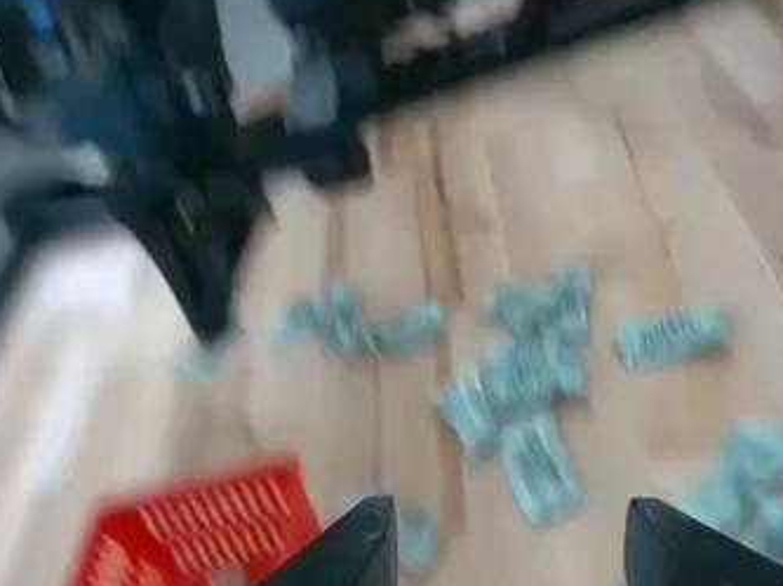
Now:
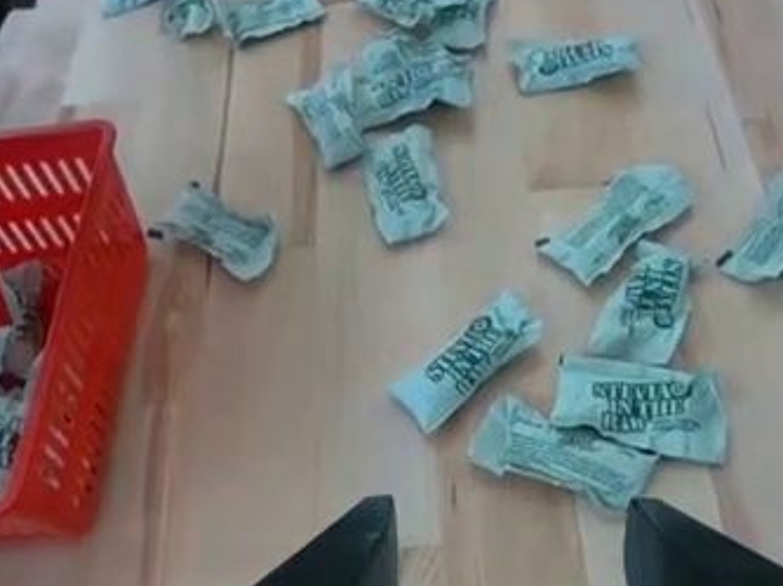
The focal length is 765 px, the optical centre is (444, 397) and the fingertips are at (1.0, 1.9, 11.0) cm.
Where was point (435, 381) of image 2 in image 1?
out of view
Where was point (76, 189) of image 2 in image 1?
[267, 508]
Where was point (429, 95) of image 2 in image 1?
[548, 384]
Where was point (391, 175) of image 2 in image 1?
[526, 459]
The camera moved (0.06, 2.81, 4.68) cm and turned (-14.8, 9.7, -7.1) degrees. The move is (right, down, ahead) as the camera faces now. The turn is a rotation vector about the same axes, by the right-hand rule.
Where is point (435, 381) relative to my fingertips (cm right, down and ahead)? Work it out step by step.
In image 1: out of view, so can't triangulate
Estimated depth: about 25.9 cm
Right of the camera = (x - centre x) * depth / focal length = (435 - 444) * 25.9 / 765 = -0.3 cm
Down from the camera = (y - centre y) * depth / focal length = (381 - 397) * 25.9 / 765 = -0.5 cm
Offset = (right, down, depth) - fingertips = (-0.3, -0.5, 25.9) - (1.0, 1.9, 11.0) = (-1.3, -2.4, 14.9) cm
Between the fingers? no
